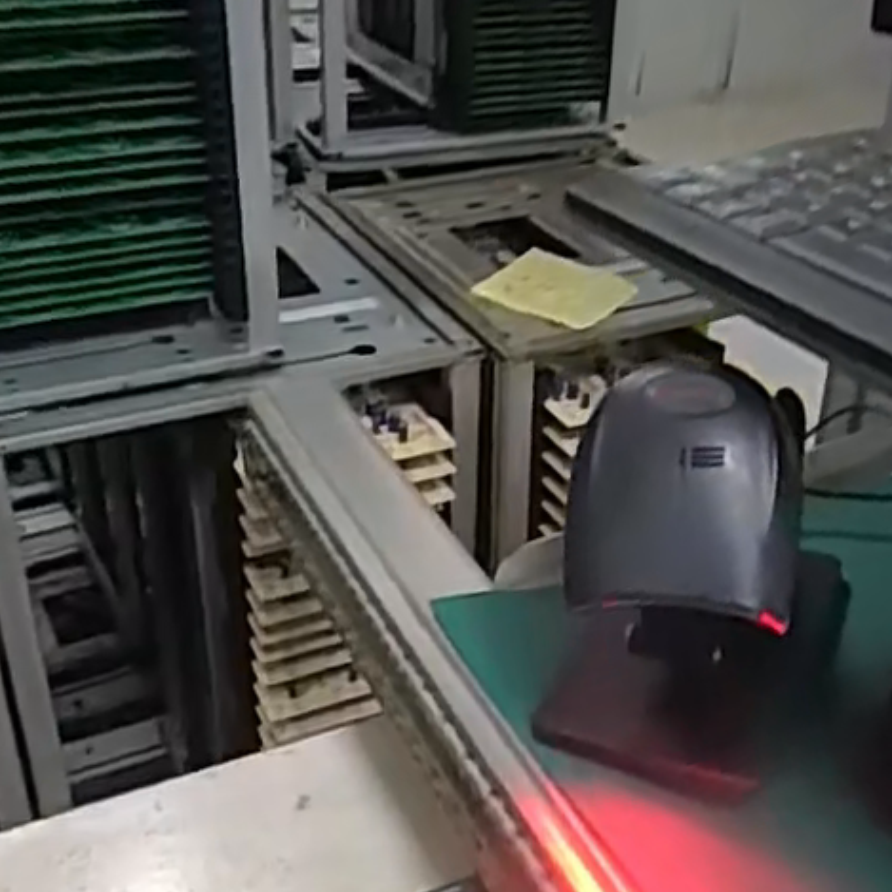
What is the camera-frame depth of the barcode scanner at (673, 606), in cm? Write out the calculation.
Edge pixels: (695, 363), (695, 797)
Real size across the view ~ 13.8 cm
Apparent size = 797 - 363 = 434 px
Focal length ~ 1180 px
Depth = focal length * real size / apparent size = 1180 * 13.8 / 434 = 37.5 cm
